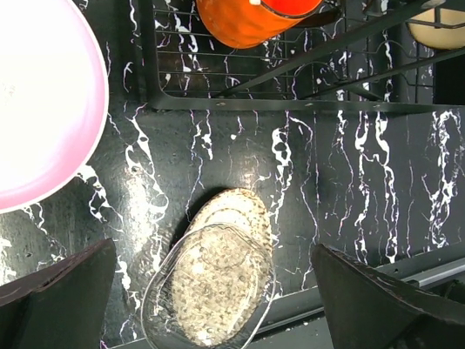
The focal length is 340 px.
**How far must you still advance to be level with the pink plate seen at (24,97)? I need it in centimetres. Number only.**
16.3

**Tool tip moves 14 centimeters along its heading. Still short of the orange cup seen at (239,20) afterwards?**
Yes.

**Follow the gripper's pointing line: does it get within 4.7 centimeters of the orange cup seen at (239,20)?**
Yes.

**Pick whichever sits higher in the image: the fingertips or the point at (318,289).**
The fingertips.

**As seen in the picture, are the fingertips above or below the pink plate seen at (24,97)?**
Below.

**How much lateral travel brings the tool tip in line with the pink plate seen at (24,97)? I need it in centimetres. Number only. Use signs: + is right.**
-15.9

